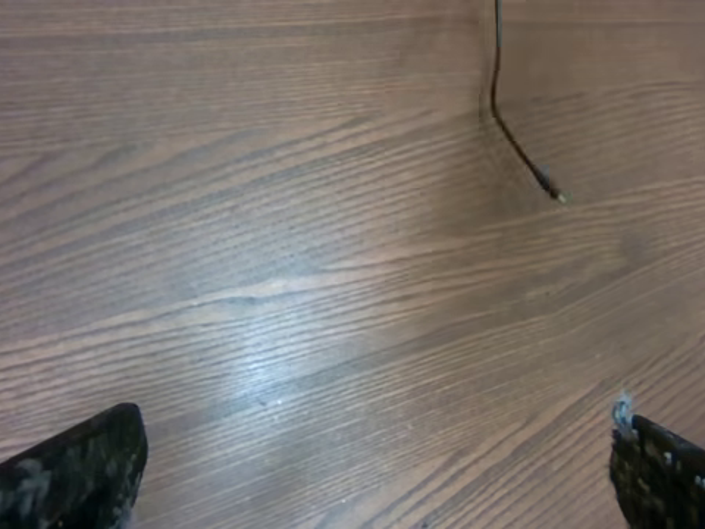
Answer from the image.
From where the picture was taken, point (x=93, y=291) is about 12.5 inches away.
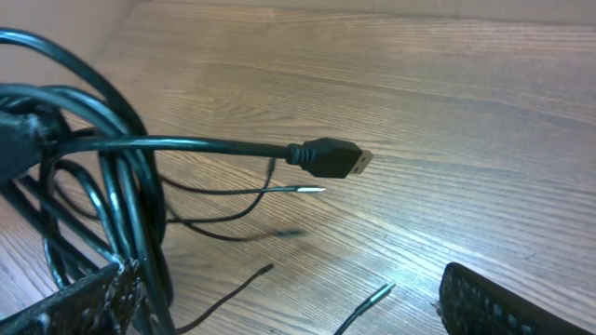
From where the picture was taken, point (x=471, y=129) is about 17.0 inches away.
